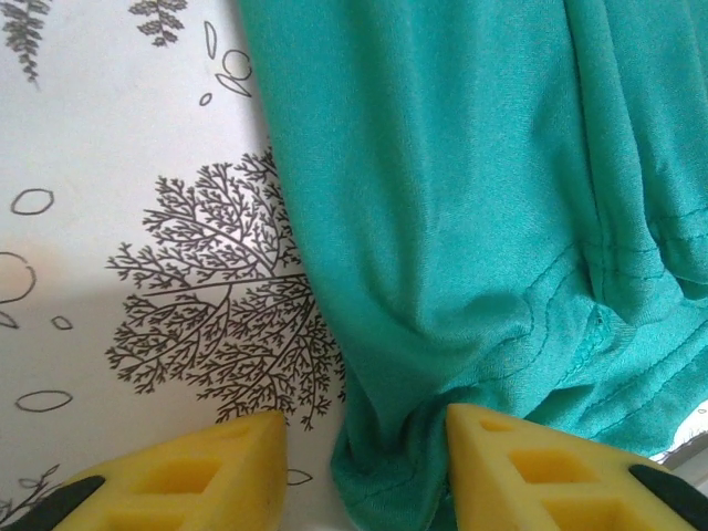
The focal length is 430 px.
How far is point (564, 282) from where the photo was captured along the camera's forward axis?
0.395ft

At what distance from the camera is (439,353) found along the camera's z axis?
3.59 inches

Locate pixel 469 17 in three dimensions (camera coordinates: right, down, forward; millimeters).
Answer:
(25, -55, 95)

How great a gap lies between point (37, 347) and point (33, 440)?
0.64 inches

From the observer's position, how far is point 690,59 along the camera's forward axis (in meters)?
0.144

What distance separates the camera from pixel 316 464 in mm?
98

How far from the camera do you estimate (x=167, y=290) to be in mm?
83

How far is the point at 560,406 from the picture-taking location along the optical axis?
0.122 metres

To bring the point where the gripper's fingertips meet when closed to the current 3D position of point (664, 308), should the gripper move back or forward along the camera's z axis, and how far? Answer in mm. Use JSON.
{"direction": "forward", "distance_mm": 38}

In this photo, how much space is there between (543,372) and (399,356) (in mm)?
43

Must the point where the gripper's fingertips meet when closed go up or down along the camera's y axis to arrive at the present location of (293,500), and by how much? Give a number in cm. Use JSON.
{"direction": "down", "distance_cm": 1.8}

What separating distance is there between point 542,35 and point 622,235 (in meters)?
0.059

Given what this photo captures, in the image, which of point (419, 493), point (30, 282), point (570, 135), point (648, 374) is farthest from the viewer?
point (648, 374)

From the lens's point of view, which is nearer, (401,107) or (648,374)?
(401,107)

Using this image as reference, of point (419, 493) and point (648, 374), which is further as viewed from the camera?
point (648, 374)

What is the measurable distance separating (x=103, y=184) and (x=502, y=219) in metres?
0.087

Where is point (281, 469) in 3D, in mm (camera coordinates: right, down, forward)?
(-16, 42, 89)

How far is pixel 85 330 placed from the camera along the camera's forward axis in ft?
0.255

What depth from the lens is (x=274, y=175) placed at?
9.1cm

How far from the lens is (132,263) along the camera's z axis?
0.080 metres

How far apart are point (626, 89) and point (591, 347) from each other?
0.267ft

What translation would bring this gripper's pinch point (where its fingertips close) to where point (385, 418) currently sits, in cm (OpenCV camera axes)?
(0.4, -0.1, 0.1)

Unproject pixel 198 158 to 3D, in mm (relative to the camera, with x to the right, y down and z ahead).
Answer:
(-31, -21, 85)

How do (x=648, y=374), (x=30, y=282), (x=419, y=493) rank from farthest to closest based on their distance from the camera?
(x=648, y=374), (x=419, y=493), (x=30, y=282)

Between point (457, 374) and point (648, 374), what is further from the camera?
point (648, 374)

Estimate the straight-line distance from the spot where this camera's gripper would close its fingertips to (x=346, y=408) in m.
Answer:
0.008

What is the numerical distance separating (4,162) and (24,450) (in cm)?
5.0
